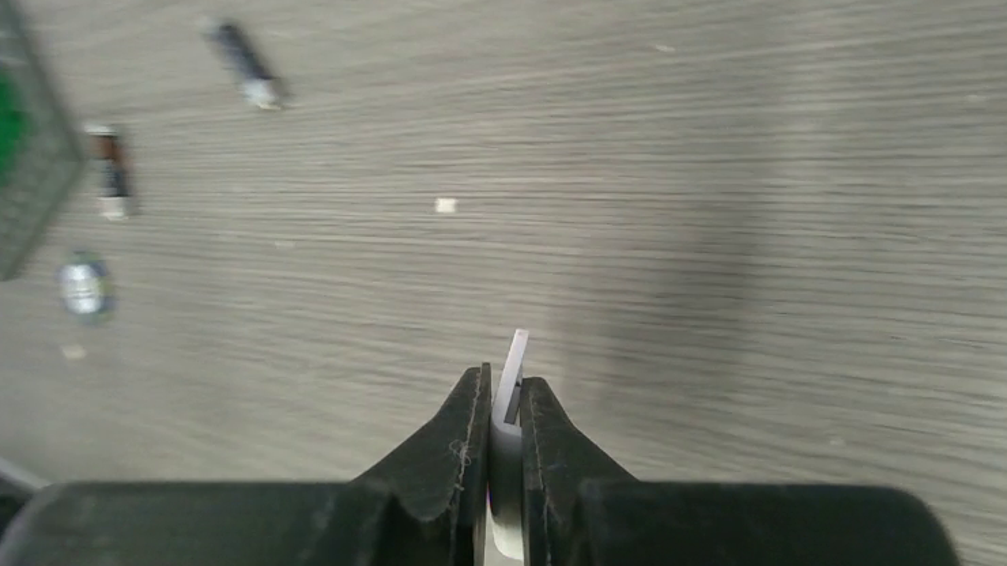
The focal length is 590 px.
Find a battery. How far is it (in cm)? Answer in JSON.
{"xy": [104, 135], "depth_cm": 27.0}
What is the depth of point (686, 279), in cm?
16.2
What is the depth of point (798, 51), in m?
0.140
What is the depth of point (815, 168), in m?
0.142
